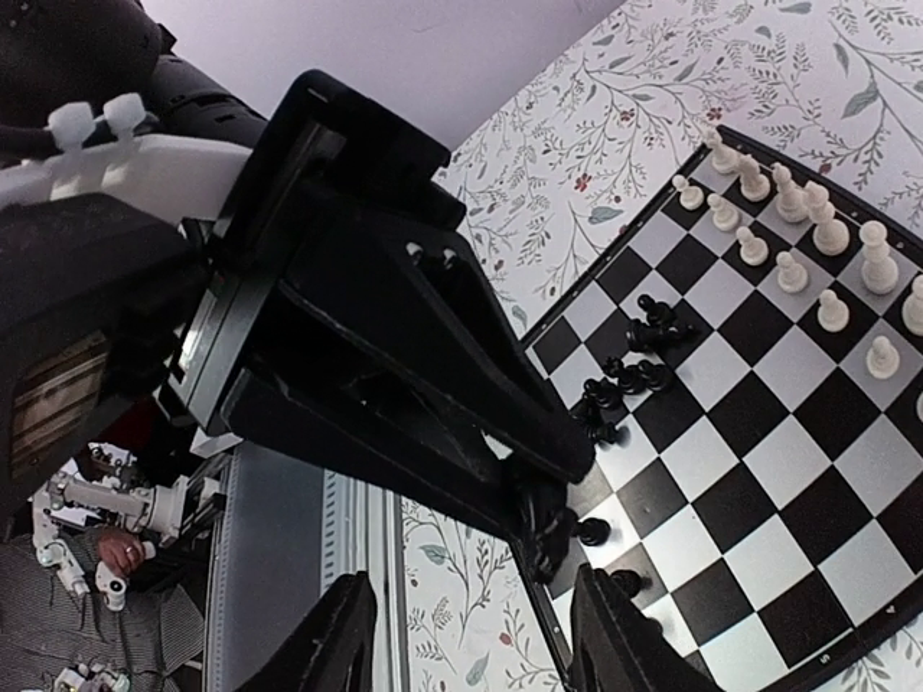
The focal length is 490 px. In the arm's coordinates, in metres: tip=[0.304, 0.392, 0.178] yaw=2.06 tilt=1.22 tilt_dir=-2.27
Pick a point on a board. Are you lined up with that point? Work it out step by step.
Board: at (757, 490)
Where the gripper would land if it went straight down: (717, 594)
Gap right in the picture ~ 0.029 m
Gap up in the picture ~ 0.042 m
Picture right, in the arm's axes = (cos(yaw), sin(yaw)) = (cos(2.06), sin(2.06)) = (-0.470, 0.883)
Picture up, in the arm's axes = (-sin(yaw), cos(yaw)) = (-0.883, -0.470)
Move = gap right * picture right + gap up * picture up = 0.029 * (-0.470, 0.883) + 0.042 * (-0.883, -0.470) = (-0.051, 0.006) m
Target = tip + move = (0.304, 0.392) + (-0.051, 0.006) = (0.253, 0.398) m
Length of the move = sqrt((-0.051)**2 + 0.006**2) = 0.051 m
Lined up (within 0.02 m)? 0.051 >= 0.02, so no
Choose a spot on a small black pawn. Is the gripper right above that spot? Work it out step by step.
Small black pawn: at (658, 313)
Where the gripper would land if it went straight down: (717, 594)
Gap right in the picture ~ 0.007 m, ignoring height (the point only appears left of the landing spot because of the viewpoint)
Gap up in the picture ~ 0.150 m
Picture right, in the arm's axes = (cos(yaw), sin(yaw)) = (cos(2.06), sin(2.06)) = (-0.470, 0.883)
Picture up, in the arm's axes = (-sin(yaw), cos(yaw)) = (-0.883, -0.470)
Move = gap right * picture right + gap up * picture up = 0.007 * (-0.470, 0.883) + 0.150 * (-0.883, -0.470) = (-0.136, -0.064) m
Target = tip + move = (0.304, 0.392) + (-0.136, -0.064) = (0.168, 0.328) m
Length of the move = sqrt((-0.136)**2 + (-0.064)**2) = 0.150 m
Lined up (within 0.02 m)? 0.150 >= 0.02, so no
